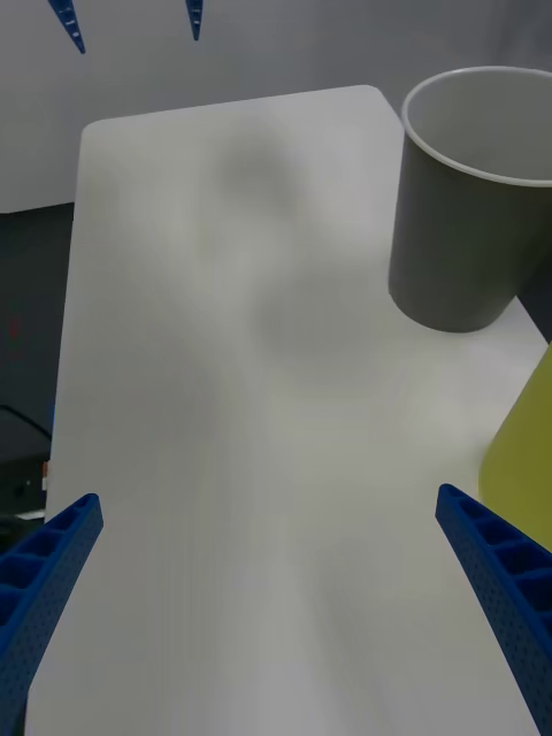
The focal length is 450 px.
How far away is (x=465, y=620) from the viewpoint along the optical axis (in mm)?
397

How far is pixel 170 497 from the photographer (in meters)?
0.47

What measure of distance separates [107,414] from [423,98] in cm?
48.8

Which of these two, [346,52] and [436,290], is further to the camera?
[346,52]

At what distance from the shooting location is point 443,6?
1612 millimetres

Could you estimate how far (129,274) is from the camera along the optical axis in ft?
2.14

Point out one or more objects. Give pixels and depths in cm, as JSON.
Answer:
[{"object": "gray bin", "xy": [470, 207], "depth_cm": 40.6}, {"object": "yellow-green bin", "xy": [523, 444], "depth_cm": 34.9}]

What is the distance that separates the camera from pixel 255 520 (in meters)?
0.45

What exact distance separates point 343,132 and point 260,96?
1090 millimetres

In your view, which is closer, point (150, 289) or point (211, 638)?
point (211, 638)

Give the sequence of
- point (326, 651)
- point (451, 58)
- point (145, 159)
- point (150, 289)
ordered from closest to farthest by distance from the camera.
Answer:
point (326, 651) < point (150, 289) < point (145, 159) < point (451, 58)

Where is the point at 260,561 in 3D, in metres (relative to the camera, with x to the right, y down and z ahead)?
(-0.010, 0.182, 0.432)

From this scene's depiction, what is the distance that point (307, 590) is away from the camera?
1.366ft

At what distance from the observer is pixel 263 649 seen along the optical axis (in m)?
0.39

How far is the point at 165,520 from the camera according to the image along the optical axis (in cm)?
45.6

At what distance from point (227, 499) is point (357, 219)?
0.47 metres

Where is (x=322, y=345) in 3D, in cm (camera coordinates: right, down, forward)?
(6.5, -3.3, 57.1)

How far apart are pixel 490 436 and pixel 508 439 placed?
0.385 ft
